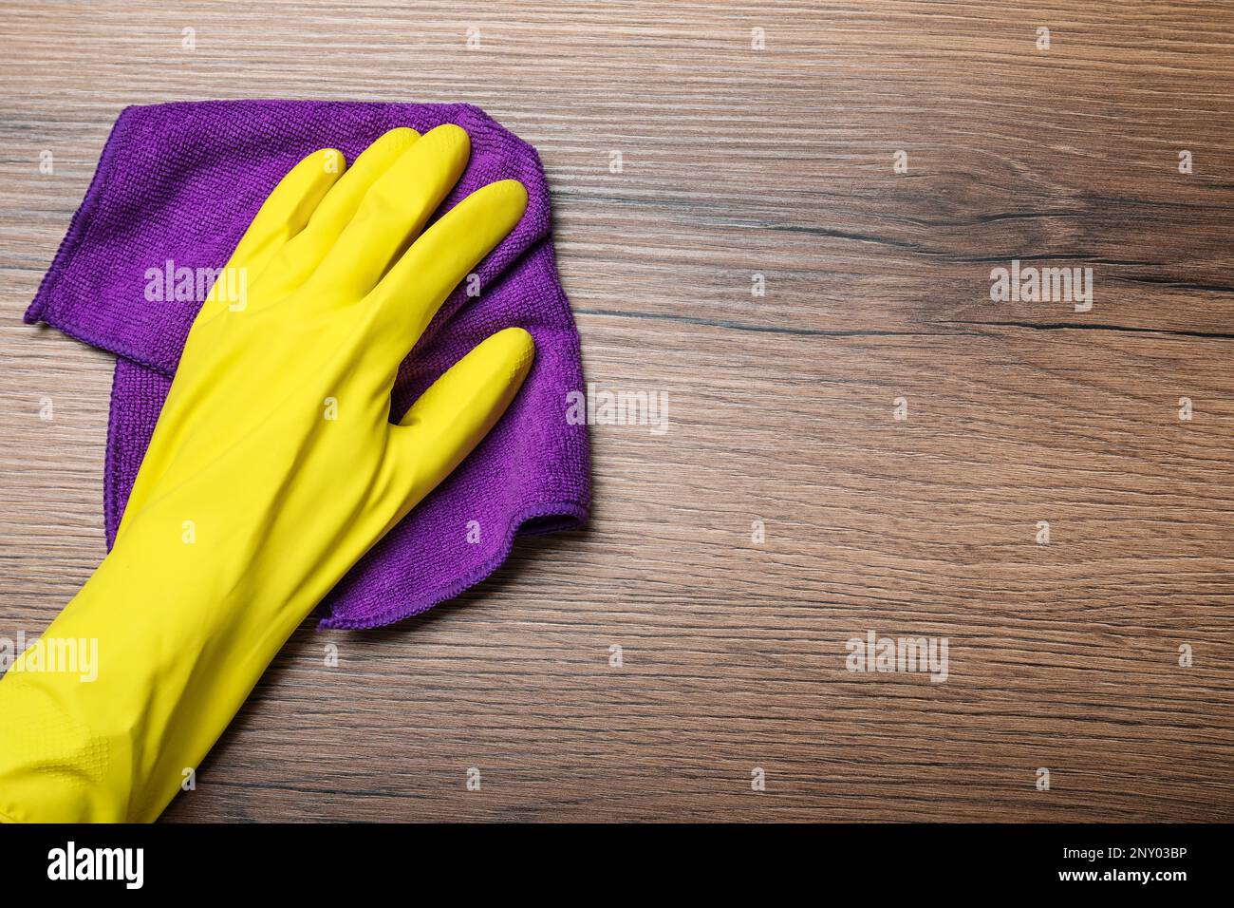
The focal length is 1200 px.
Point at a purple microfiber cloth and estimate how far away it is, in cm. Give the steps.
Location: (209, 215)
Opposite edges: (105, 156), (584, 512)
Size in pixels = sqrt((584 - 105)**2 + (512 - 156)**2) = 597 px
Physical size ~ 24.0 cm
Depth = focal length * physical size / size in pixels = 1200 * 24.0 / 597 = 48.2 cm
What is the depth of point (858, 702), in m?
0.483
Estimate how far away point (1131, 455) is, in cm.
49.9
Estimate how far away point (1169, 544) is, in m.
0.497
